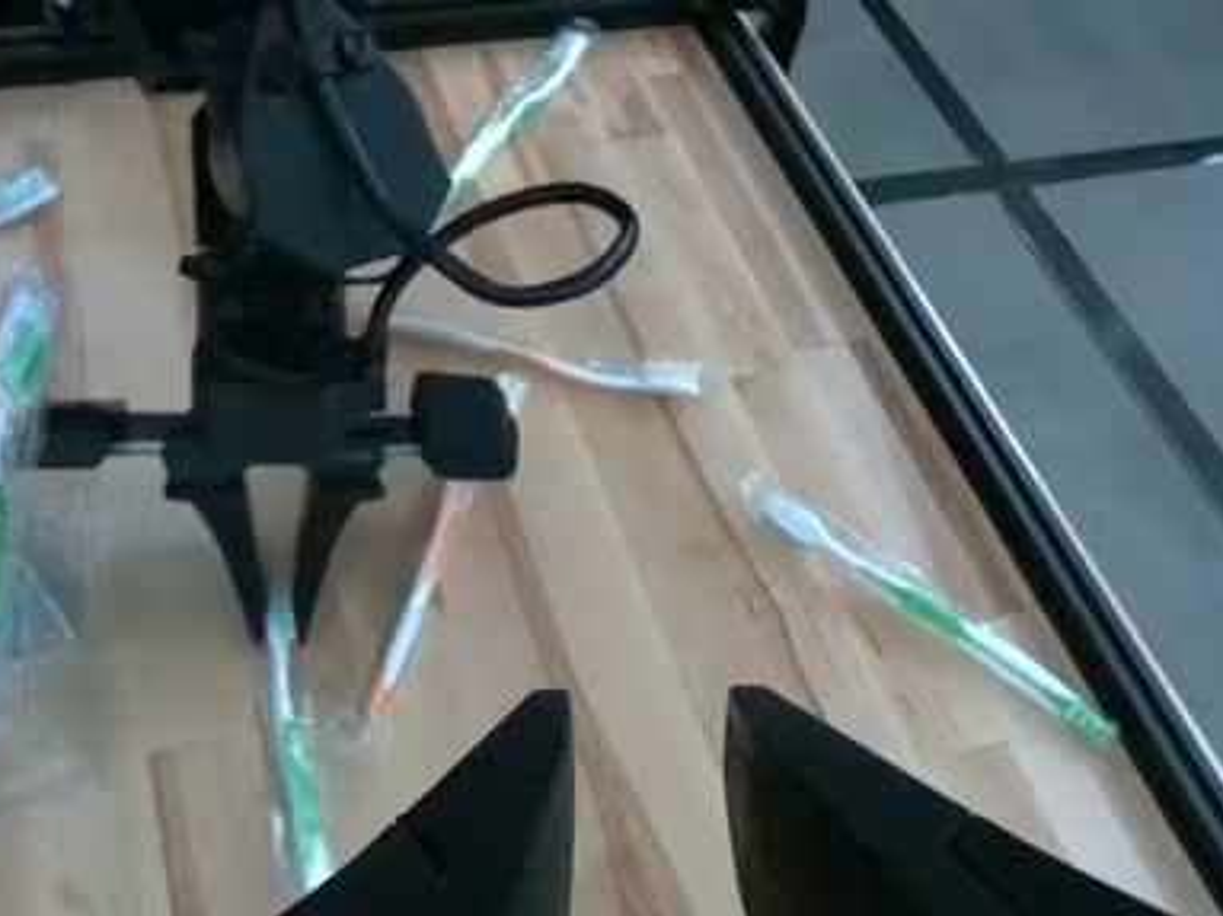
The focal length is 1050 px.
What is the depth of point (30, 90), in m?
0.579
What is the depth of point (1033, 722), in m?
0.464
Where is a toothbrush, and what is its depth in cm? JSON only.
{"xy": [806, 525], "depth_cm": 49.2}
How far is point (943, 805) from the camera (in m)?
0.080
